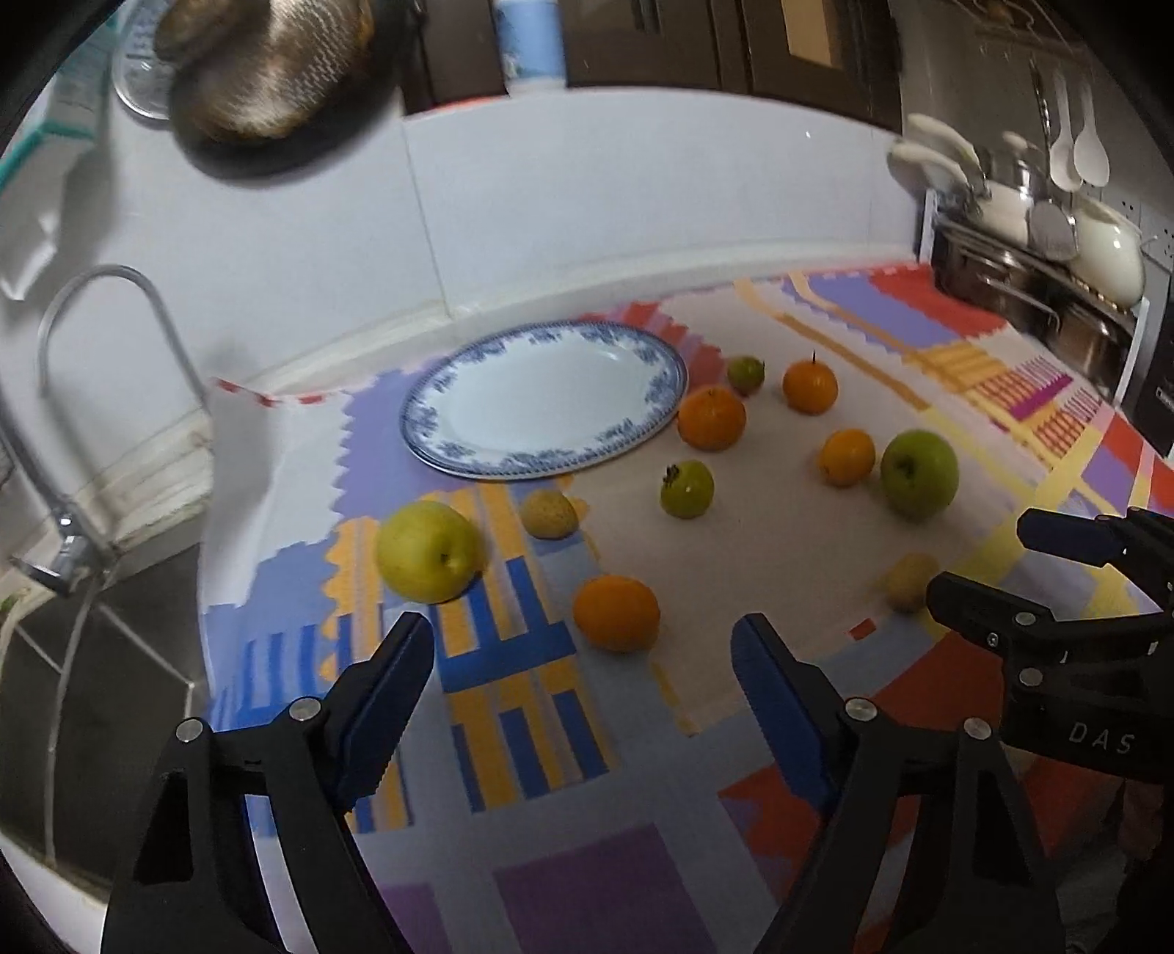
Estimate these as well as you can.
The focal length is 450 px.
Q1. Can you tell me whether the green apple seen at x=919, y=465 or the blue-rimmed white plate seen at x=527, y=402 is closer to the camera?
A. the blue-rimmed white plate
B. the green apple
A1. B. the green apple

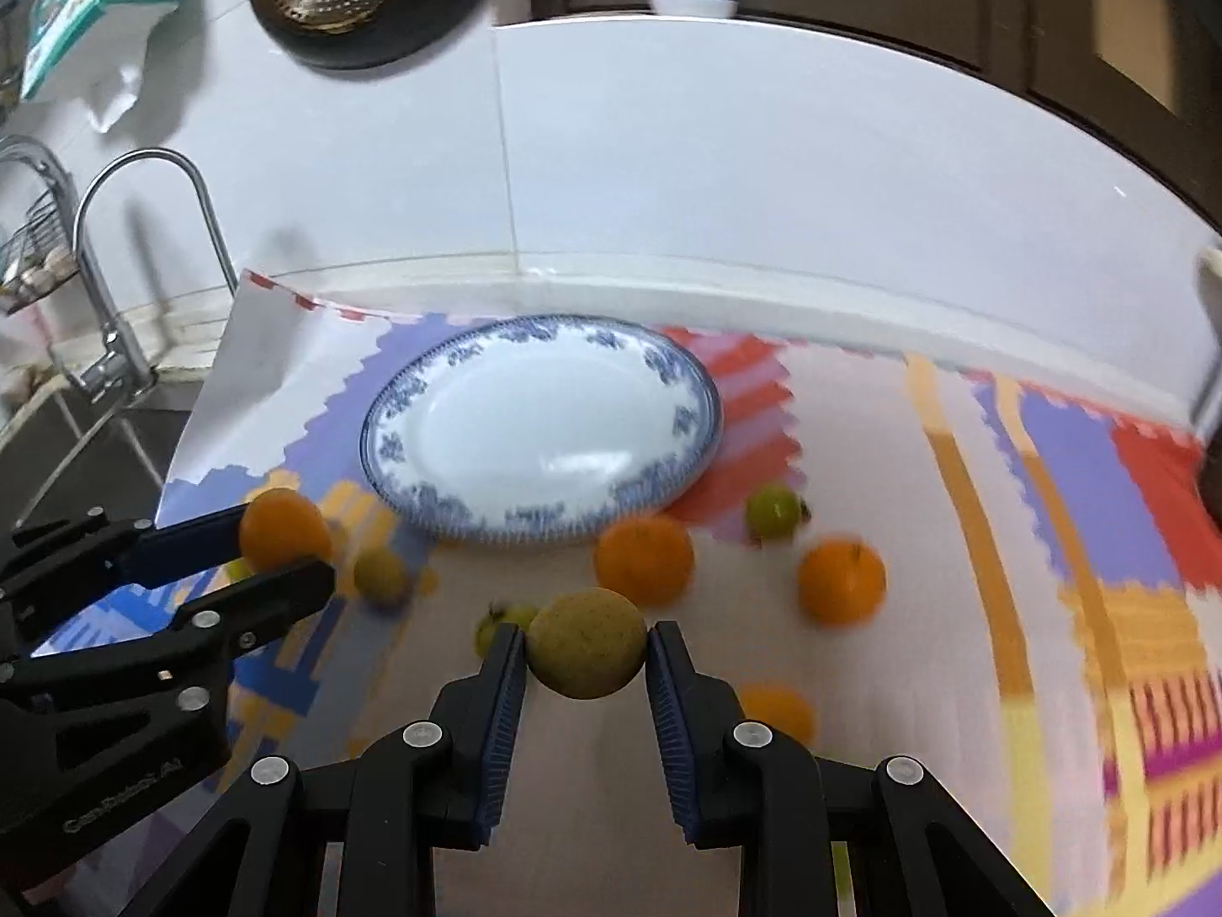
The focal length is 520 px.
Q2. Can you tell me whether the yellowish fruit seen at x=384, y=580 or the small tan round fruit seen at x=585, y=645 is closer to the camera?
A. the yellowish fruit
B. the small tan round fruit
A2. B. the small tan round fruit

